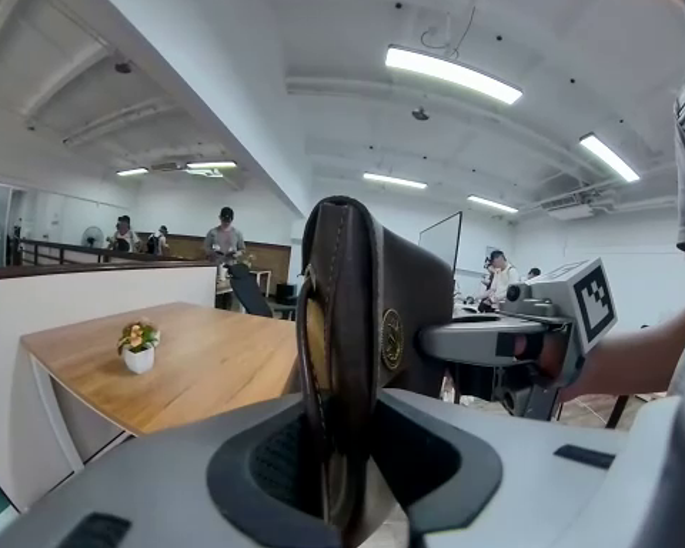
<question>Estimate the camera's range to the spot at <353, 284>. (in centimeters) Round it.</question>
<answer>10 cm.</answer>
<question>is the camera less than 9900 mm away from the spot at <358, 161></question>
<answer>Yes.</answer>
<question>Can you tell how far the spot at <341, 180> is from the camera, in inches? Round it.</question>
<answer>205 in.</answer>
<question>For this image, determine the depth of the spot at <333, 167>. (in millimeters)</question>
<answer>4716 mm.</answer>
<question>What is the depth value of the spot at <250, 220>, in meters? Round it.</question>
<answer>5.41 m.</answer>
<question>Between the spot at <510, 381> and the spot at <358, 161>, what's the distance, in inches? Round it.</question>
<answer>188 in.</answer>
